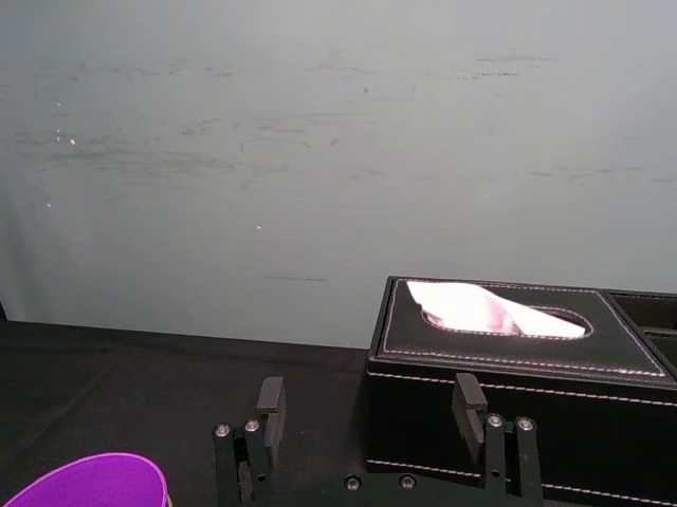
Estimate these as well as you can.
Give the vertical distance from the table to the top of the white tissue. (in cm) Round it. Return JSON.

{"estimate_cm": 11}

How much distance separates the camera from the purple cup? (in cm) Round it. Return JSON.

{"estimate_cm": 22}

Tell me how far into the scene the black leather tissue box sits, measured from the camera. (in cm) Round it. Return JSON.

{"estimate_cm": 24}

